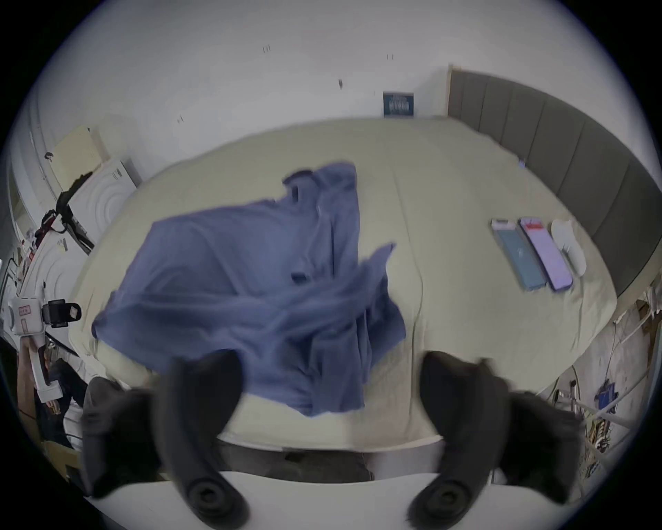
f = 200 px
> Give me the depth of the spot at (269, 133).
~36.2 in
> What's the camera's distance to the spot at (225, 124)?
~33.4 in
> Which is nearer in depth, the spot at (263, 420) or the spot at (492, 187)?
the spot at (263, 420)
